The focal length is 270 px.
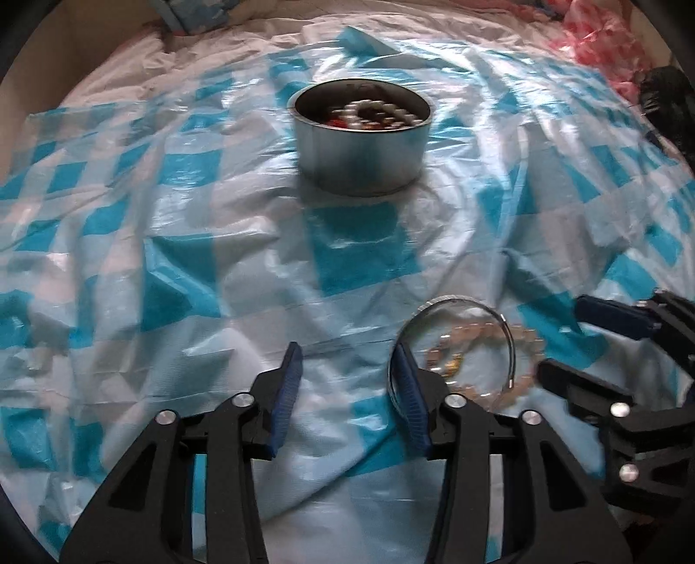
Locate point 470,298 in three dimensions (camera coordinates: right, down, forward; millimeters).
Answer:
(66, 8, 131)

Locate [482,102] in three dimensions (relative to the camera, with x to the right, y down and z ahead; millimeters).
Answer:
(153, -201, 219)

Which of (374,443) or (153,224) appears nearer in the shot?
(374,443)

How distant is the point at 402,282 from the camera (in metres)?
0.14

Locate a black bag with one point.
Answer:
[669, 100]

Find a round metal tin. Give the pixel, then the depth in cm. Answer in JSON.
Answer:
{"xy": [361, 138], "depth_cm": 13.1}

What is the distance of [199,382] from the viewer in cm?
11.2

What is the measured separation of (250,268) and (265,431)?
0.10 metres

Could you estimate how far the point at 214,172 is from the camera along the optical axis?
178mm

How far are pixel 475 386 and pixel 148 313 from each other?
173 millimetres

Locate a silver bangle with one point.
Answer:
(451,304)

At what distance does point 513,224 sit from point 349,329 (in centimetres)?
11.5

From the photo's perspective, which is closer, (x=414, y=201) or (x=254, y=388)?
(x=254, y=388)

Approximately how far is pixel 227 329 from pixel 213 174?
125 millimetres

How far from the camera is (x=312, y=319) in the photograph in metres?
0.13

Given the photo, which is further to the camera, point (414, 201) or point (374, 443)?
point (414, 201)

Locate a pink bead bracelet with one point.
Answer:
[486,332]

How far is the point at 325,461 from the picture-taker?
10.0 centimetres

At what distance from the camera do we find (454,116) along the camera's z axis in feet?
0.69

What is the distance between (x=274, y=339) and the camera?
0.13 meters

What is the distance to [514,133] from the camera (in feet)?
0.56
